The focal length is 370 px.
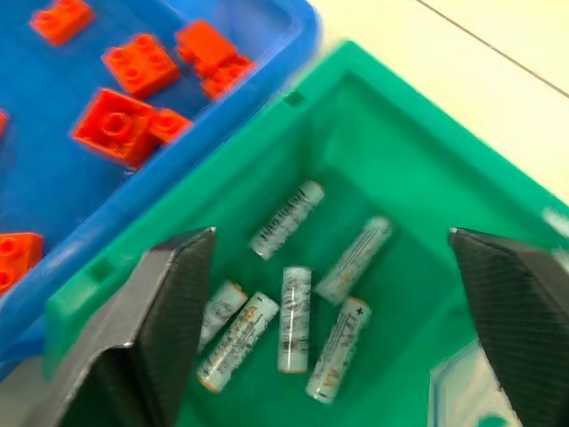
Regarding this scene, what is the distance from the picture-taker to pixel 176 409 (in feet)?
0.228

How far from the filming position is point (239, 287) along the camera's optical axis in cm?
19.2

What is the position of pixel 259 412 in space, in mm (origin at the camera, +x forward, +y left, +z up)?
(179, 12, -98)

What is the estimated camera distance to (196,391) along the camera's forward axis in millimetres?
182

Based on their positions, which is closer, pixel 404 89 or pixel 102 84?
pixel 404 89

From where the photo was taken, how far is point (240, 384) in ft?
0.602

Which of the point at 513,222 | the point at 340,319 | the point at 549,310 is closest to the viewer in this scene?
the point at 549,310

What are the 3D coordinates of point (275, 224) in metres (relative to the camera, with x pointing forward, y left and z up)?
(0.199, 0.005, -0.006)

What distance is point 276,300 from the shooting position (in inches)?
7.62

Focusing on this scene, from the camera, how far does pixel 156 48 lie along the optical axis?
216 mm

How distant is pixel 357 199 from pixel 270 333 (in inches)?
3.43

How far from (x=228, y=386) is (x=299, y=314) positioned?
0.051 metres

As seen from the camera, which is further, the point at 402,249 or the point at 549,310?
the point at 402,249

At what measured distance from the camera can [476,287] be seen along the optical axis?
88mm

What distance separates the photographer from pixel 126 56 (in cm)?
21.3

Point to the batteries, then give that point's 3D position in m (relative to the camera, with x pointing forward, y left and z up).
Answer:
(294, 316), at (0.182, -0.005, -0.051)

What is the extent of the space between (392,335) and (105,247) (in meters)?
0.144

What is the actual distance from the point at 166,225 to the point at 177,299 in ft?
0.201
